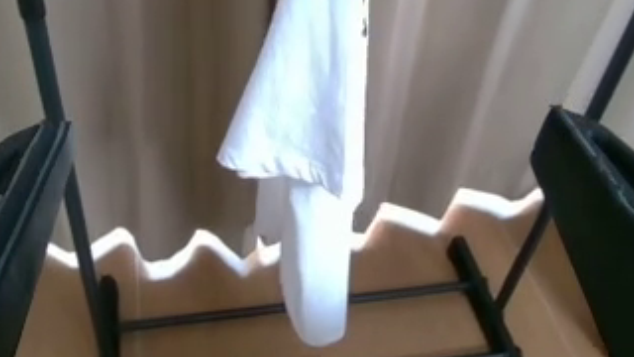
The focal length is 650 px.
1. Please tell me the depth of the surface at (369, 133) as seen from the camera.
1.25 m.
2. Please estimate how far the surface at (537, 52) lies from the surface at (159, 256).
0.86 m.
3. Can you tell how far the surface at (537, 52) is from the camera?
1.28 m.
